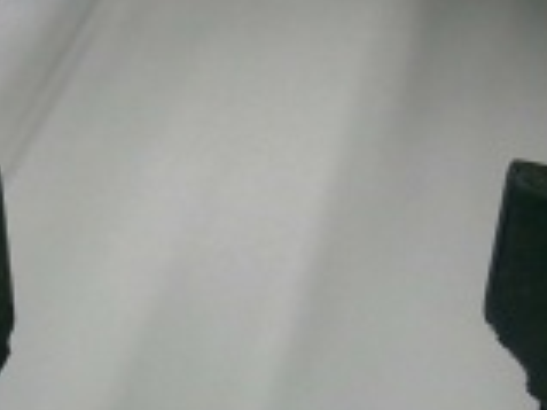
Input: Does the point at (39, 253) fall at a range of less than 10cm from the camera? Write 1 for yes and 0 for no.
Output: 0
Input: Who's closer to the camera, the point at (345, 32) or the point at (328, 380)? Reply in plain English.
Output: The point at (328, 380), it seems.
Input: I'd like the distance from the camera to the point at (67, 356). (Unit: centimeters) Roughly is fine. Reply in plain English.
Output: Roughly 23cm.
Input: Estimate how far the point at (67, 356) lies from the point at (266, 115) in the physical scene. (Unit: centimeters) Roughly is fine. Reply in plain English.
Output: It's about 13cm.
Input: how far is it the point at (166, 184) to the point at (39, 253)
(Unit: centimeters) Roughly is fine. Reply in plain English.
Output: Around 5cm.
